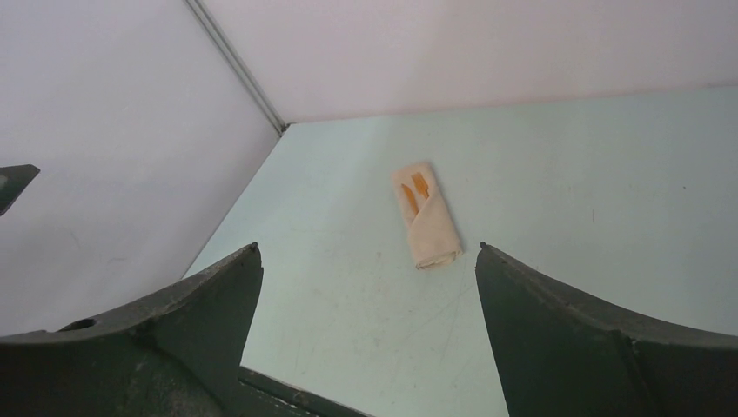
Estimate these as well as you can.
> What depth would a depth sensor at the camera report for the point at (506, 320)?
11.5 cm
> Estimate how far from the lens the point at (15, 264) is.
70.9 cm
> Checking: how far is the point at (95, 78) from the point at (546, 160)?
95.4 cm
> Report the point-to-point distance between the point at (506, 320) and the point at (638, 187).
63.9 cm
